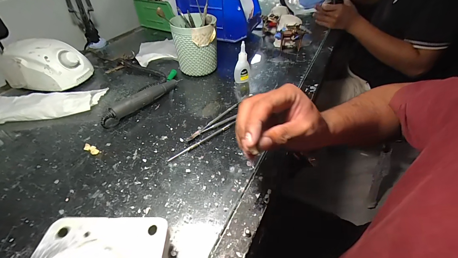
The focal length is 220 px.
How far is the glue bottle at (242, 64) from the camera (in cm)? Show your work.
Endpoints: (244, 41), (238, 83)
Actual span ≈ 9.1 cm
Span in pixels = √((244 - 238)² + (83 - 41)²) = 42 px
Distance from the camera = focal length × actual span / span in pixels = 220 × 9.1 / 42 = 47.7 cm
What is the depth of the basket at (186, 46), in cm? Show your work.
Endpoints: (194, 12), (194, 76)
Actual span ≈ 14.0 cm
Span in pixels = 76 - 12 = 64 px
Distance from the camera = focal length × actual span / span in pixels = 220 × 14.0 / 64 = 48.1 cm
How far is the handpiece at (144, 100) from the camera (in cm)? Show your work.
Endpoints: (113, 113), (178, 81)
Actual span ≈ 14.1 cm
Span in pixels = √((178 - 113)² + (113 - 81)²) = 72 px
Distance from the camera = focal length × actual span / span in pixels = 220 × 14.1 / 72 = 43.1 cm
